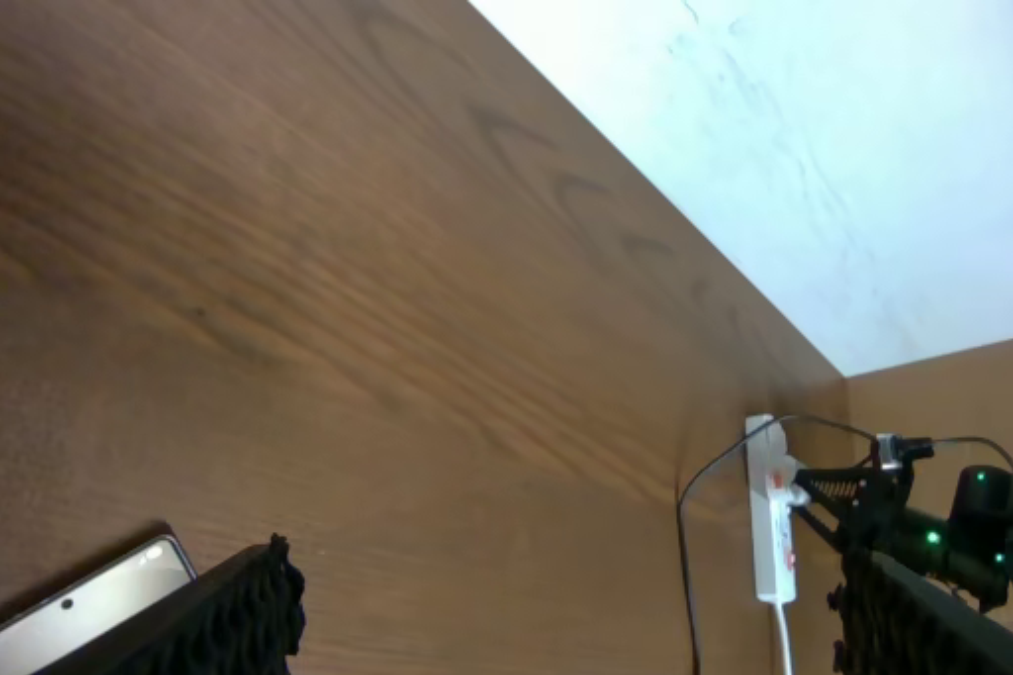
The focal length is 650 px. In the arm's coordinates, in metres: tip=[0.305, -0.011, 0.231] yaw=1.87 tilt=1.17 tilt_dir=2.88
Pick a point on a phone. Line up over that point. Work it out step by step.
Phone: at (78, 614)
Spot straight below the gripper: (54, 620)
Offset right in the image ≈ 0.007 m
Offset up in the image ≈ 0.002 m
Image right, in the arm's axes = (cos(yaw), sin(yaw)) = (cos(1.87), sin(1.87)) = (-0.295, 0.956)
Image up, in the arm's axes = (-sin(yaw), cos(yaw)) = (-0.956, -0.295)
Move = offset right × image right + offset up × image up = 0.007 × (-0.295, 0.956) + 0.002 × (-0.956, -0.295) = (-0.004, 0.006) m
Target = tip + move = (0.305, -0.011) + (-0.004, 0.006) = (0.301, -0.005) m
Distance to move = √((-0.004)² + 0.006²) = 0.007 m
Lined up to begin with (within 0.02 m)? 0.007 < 0.02, so yes
